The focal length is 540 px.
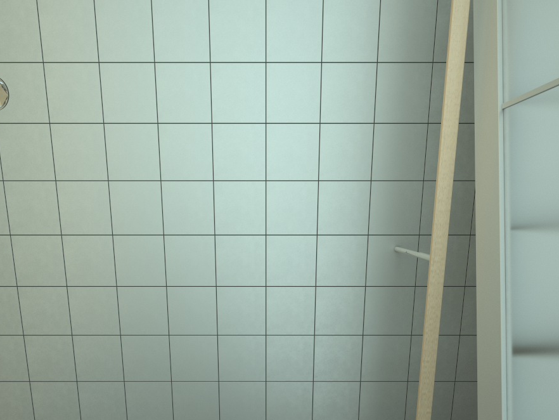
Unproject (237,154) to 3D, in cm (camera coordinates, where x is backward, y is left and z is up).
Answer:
(-351, 26, 32)

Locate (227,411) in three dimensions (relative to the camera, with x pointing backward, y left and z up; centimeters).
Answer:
(-349, 36, -134)

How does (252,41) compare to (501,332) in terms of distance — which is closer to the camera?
(501,332)

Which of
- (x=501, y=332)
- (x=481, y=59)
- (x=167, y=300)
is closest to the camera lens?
(x=501, y=332)

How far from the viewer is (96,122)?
3.49 m

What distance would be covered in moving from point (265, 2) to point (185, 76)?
0.60m

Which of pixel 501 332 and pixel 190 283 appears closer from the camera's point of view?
pixel 501 332

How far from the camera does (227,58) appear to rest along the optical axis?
351 cm

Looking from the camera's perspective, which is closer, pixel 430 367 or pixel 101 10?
pixel 430 367

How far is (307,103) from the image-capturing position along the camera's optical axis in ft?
11.5

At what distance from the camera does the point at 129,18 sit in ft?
11.5

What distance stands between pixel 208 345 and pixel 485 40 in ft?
7.31

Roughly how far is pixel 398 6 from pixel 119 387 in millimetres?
2863

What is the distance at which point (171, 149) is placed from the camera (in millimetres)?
3496

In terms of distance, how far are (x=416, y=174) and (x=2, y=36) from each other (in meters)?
2.54

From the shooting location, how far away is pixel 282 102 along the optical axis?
351 centimetres

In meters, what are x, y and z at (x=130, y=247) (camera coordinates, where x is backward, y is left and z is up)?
(-3.49, 0.95, -0.23)

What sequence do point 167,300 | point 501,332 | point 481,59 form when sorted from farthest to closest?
point 167,300 > point 481,59 > point 501,332

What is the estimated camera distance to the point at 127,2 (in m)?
3.50

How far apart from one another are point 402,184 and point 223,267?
1220mm

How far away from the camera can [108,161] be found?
3.49m

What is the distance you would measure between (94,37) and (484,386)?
2.87 m

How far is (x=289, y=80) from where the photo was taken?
3.51 m
